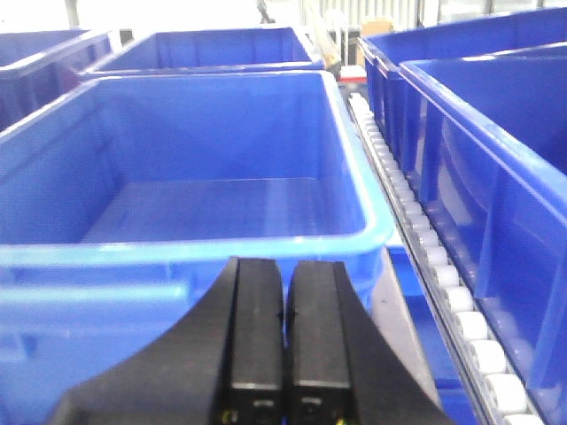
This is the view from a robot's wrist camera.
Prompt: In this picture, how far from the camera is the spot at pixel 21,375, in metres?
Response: 0.261

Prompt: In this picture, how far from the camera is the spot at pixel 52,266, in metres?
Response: 0.221

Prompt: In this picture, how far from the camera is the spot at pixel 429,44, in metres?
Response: 0.930

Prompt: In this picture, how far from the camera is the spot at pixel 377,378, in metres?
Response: 0.076

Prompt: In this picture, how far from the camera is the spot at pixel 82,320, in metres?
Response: 0.230

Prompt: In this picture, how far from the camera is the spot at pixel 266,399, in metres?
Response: 0.078

